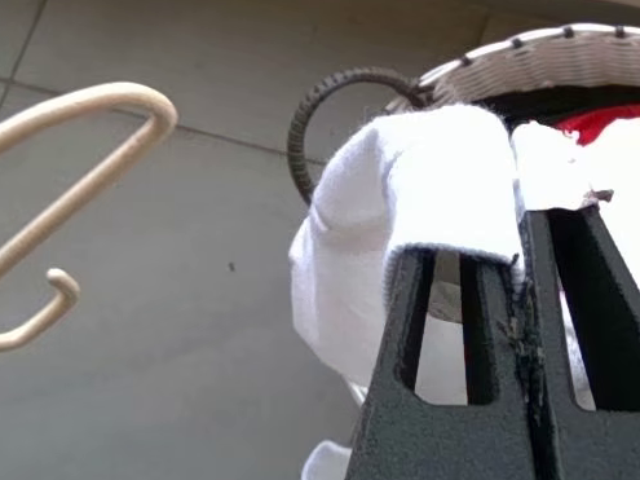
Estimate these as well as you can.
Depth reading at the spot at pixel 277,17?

roughly 1071 millimeters

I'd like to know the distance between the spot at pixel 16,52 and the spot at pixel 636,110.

roughly 886 millimeters

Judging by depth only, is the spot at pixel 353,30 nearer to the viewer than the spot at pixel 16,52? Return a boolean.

true

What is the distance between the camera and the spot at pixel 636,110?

roughly 608 millimeters

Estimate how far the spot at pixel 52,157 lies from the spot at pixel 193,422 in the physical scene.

roughly 400 millimeters

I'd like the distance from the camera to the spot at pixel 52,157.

roughly 1135 millimeters

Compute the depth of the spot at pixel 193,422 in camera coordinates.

roughly 994 millimeters

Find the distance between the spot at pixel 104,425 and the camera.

roughly 1025 millimeters

